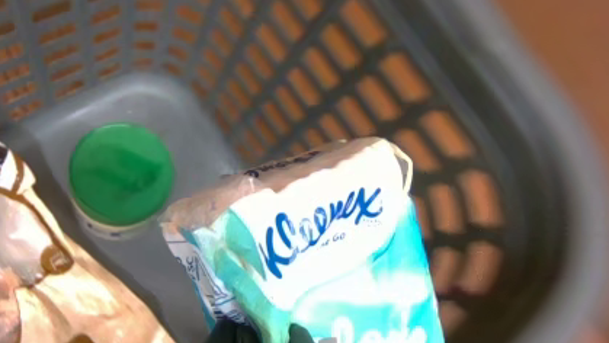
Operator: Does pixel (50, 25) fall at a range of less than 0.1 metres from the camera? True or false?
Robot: false
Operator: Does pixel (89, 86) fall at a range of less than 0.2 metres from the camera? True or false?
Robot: false
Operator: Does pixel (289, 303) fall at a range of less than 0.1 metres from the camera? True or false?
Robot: true
